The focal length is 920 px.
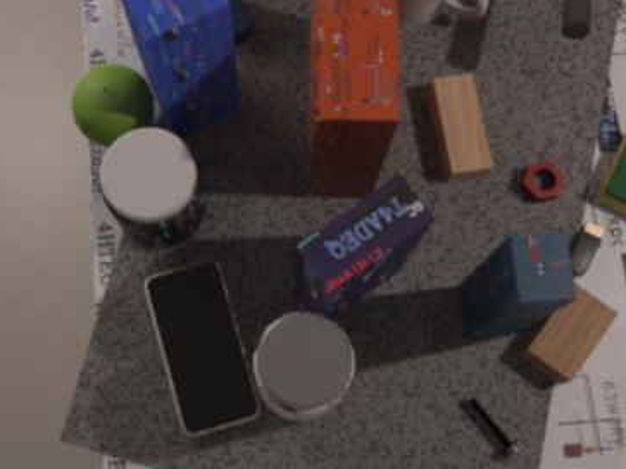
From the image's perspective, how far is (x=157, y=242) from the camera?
789mm

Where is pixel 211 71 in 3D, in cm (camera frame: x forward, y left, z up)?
(73.5, 8.2, 13.2)

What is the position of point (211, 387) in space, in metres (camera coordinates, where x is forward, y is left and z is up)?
(0.783, 0.087, -0.130)

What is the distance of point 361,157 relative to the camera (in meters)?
0.723

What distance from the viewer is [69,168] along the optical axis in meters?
1.567

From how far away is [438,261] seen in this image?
0.826 meters

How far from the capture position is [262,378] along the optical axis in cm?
65.1

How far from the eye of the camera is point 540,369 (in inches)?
31.72

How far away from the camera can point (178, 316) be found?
796 millimetres

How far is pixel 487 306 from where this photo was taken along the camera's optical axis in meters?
0.718

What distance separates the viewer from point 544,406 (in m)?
0.800
